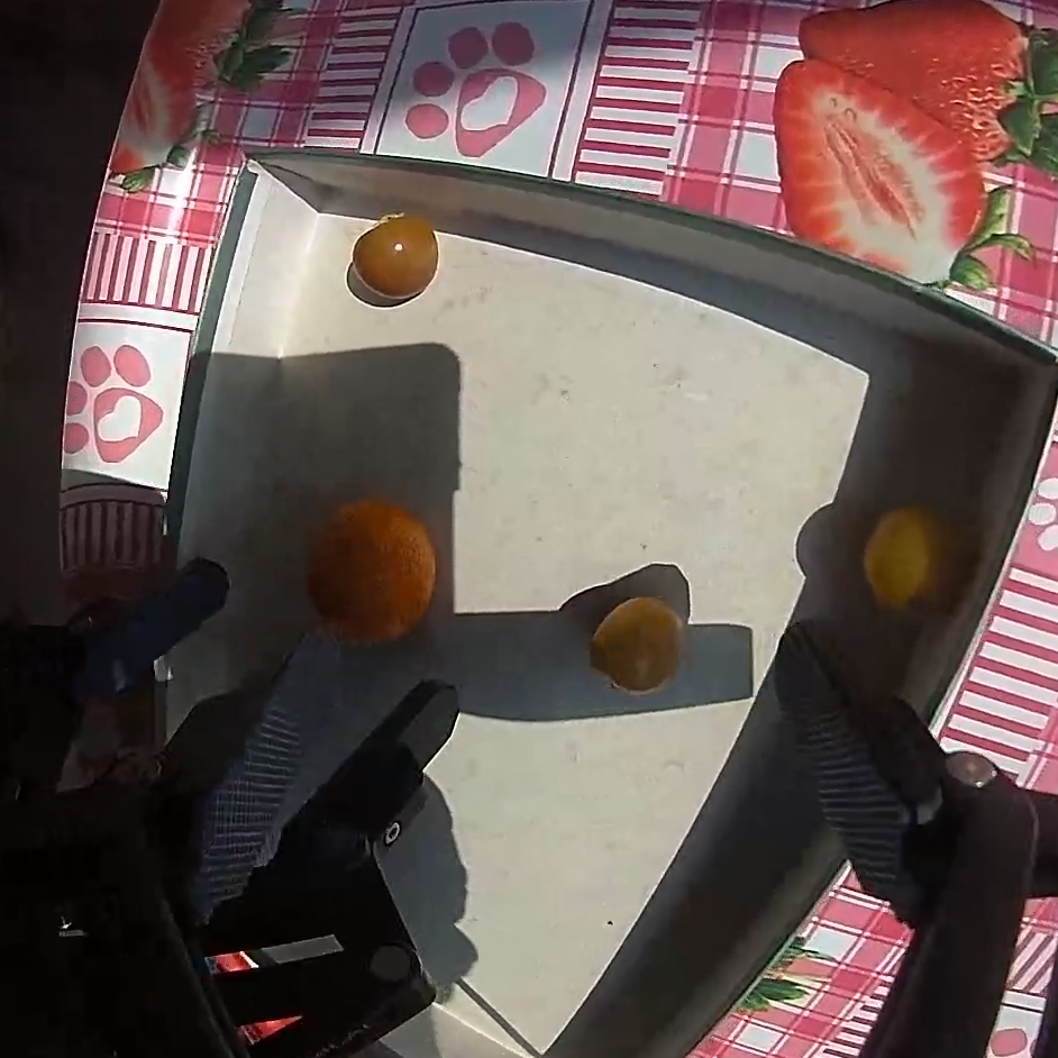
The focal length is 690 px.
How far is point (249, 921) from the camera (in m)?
0.09
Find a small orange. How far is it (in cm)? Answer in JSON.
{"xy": [372, 565], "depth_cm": 16.4}
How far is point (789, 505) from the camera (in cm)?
14.9
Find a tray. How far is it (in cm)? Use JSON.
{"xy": [621, 393], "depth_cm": 16.6}
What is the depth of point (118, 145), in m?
0.19
